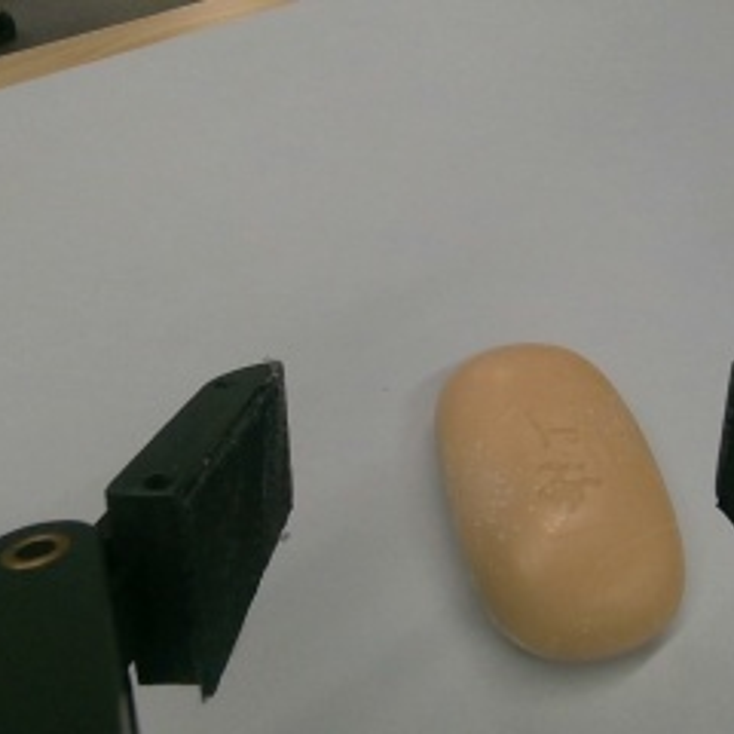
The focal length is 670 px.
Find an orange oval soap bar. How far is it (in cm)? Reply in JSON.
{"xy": [558, 496], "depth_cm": 16.6}
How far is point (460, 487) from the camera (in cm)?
17.4
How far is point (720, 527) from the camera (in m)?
0.187
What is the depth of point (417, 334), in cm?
23.0
